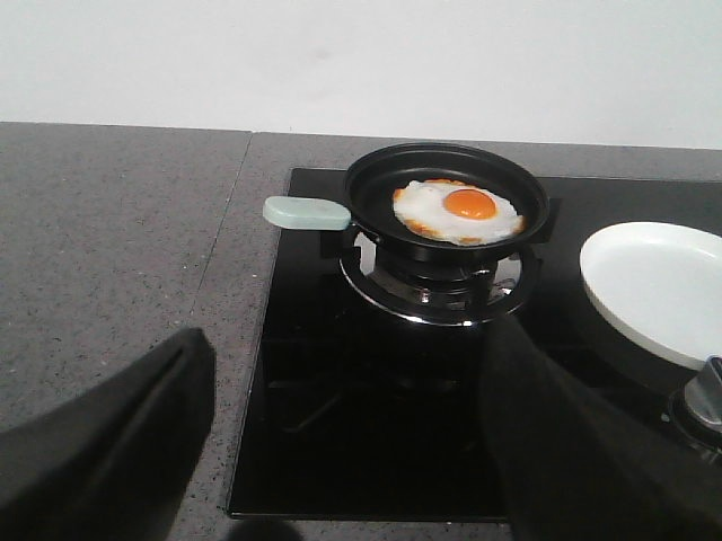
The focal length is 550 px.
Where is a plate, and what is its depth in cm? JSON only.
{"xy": [650, 273], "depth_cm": 50.7}
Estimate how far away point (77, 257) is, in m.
0.50
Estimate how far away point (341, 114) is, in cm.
71.8
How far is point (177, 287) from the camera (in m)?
0.48
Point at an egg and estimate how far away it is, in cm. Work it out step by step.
Pixel: (457, 213)
Edge pixels: (392, 198), (522, 227)
Size in the image = √((522 - 392)² + (227 - 198)²) = 133 px
Physical size ≈ 10.7 cm
Distance from the camera = focal length × physical size / size in the image = 550 × 10.7 / 133 = 44.2 cm
